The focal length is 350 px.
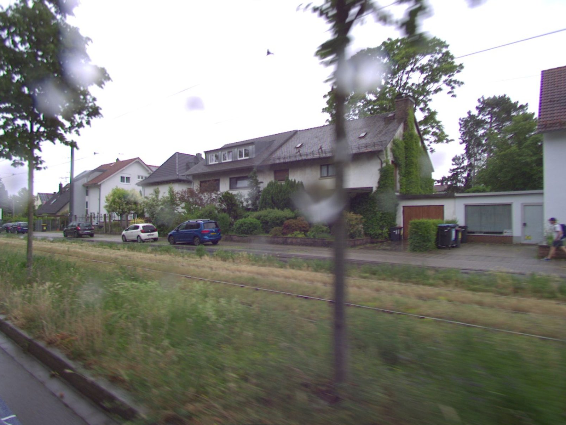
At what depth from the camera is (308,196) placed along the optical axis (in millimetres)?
27290

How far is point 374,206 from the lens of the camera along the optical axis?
987 inches

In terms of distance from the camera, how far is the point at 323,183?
2774 centimetres

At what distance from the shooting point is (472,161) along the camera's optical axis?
58.0 metres

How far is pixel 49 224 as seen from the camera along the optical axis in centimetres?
5607

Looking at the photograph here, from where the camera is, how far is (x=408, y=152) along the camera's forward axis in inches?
1085

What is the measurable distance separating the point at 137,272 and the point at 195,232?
12.4m

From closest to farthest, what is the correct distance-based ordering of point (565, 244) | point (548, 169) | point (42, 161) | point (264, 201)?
point (42, 161), point (565, 244), point (264, 201), point (548, 169)

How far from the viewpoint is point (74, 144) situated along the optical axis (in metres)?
7.37

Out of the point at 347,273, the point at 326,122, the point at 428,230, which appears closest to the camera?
the point at 326,122

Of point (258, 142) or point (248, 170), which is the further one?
point (258, 142)

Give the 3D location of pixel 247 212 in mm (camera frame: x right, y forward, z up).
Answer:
(-3616, 35715, 12)

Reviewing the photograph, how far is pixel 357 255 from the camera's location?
59.1 feet

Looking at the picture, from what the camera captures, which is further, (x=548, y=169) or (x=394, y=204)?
(x=548, y=169)

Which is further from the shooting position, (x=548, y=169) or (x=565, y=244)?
(x=548, y=169)

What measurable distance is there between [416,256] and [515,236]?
829 centimetres

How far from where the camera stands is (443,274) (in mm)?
9833

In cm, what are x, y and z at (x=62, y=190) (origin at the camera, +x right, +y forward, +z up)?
(-4276, 6565, 421)

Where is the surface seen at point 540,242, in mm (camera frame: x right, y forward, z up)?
(14475, 20984, -1656)

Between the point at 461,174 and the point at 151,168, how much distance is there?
171 feet

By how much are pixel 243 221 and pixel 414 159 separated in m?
14.1

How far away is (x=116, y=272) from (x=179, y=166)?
37871 mm

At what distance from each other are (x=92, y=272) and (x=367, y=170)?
65.5ft
